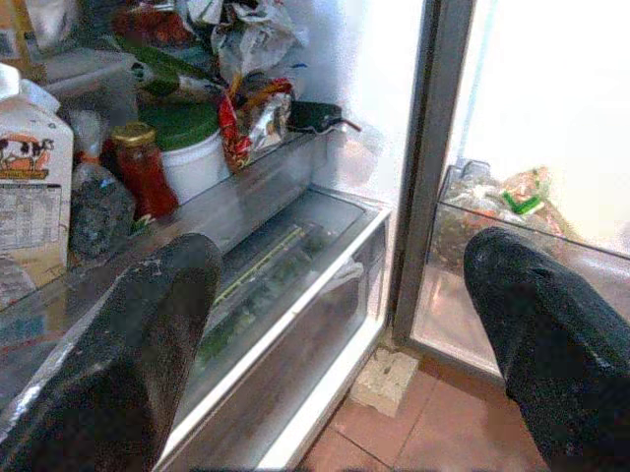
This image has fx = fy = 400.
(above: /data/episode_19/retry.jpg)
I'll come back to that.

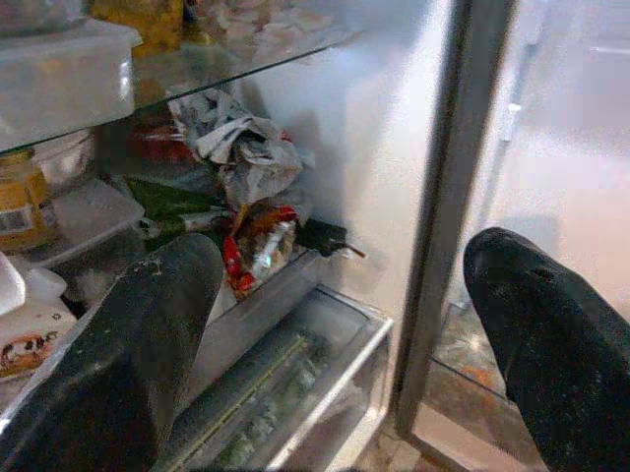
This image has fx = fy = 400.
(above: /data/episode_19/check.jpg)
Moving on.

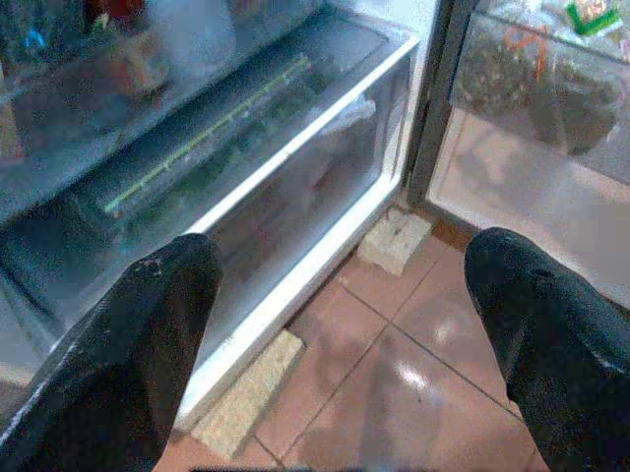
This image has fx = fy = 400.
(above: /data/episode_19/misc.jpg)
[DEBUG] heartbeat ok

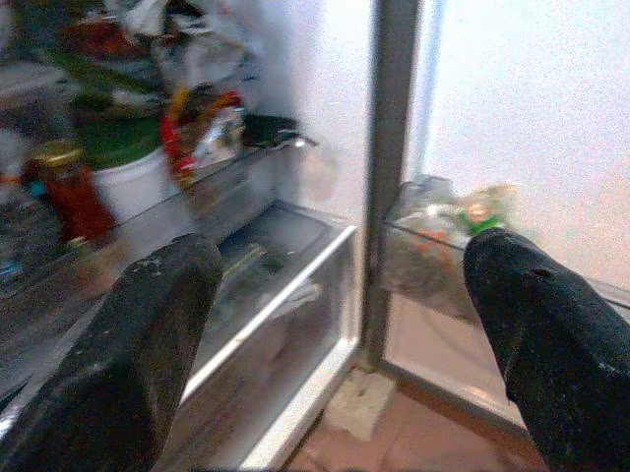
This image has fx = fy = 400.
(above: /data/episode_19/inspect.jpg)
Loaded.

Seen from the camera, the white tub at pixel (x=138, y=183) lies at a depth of 42.6 cm.
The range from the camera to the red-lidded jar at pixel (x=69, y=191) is 36.6 cm.
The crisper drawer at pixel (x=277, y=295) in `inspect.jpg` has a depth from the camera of 49.7 cm.
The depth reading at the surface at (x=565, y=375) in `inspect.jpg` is 6.3 cm.
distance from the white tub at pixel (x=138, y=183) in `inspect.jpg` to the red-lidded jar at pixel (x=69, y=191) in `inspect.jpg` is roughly 7.2 cm
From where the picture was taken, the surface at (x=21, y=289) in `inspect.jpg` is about 34.7 cm away.
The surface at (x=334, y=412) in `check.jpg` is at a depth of 52.1 cm.
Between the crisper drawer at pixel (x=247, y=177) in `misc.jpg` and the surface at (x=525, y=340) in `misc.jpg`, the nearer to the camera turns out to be the surface at (x=525, y=340) in `misc.jpg`.
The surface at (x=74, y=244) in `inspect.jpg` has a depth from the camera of 38.1 cm.
